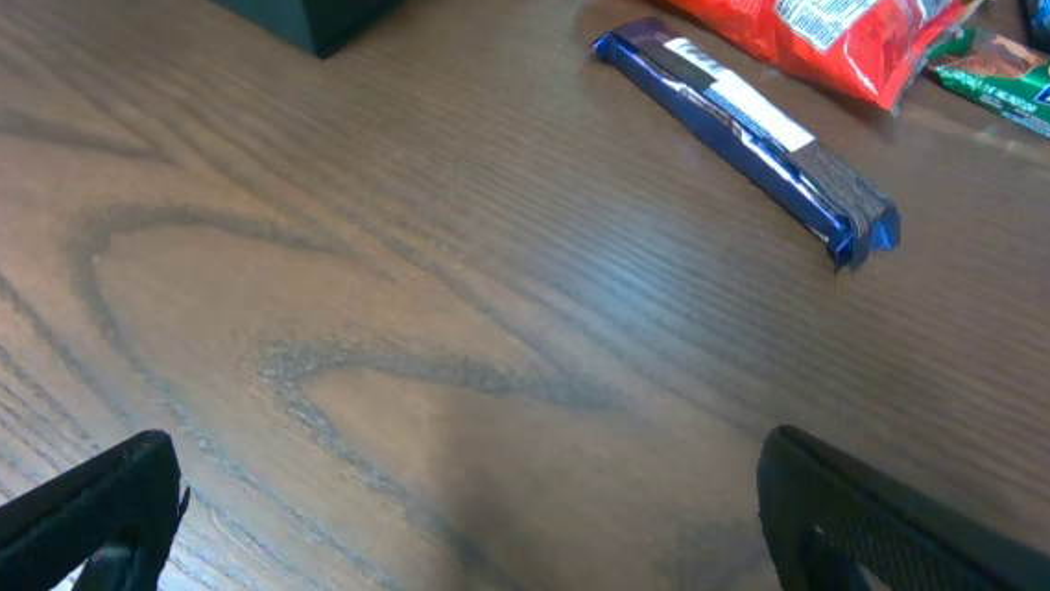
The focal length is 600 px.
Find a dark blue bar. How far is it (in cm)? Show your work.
Location: (742, 120)
Edges: (626, 25), (880, 250)
Size in the image = √((880 − 626)² + (250 − 25)²) = 339 px
True size ≈ 13.6 cm
Distance from the camera = focal length × true size / size in the image = 600 × 13.6 / 339 = 24.1 cm
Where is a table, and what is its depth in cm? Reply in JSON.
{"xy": [336, 351], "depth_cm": 20.1}
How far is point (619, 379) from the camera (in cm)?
19.7
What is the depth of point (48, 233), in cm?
22.4
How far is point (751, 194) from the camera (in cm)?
23.6
